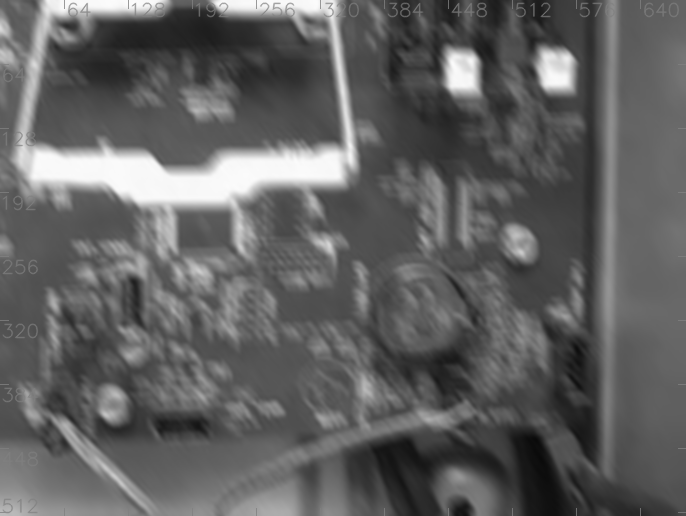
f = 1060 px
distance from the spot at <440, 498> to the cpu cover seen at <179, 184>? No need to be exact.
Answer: Approx. 10 cm.
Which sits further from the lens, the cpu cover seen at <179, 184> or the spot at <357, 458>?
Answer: The spot at <357, 458>.
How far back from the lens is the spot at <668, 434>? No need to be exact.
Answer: Approx. 22 cm.
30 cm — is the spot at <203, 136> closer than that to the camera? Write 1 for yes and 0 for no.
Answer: 1
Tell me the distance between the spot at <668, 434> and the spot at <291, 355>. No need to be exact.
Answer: Approx. 8 cm.
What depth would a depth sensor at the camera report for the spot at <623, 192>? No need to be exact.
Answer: Approx. 24 cm.
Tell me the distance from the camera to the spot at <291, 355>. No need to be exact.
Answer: Approx. 25 cm.
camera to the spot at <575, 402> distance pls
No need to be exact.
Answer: Approx. 26 cm.
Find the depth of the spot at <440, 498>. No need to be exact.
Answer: Approx. 27 cm.
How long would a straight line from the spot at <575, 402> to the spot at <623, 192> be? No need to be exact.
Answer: Approx. 5 cm.
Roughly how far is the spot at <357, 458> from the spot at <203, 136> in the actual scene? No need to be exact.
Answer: Approx. 9 cm.
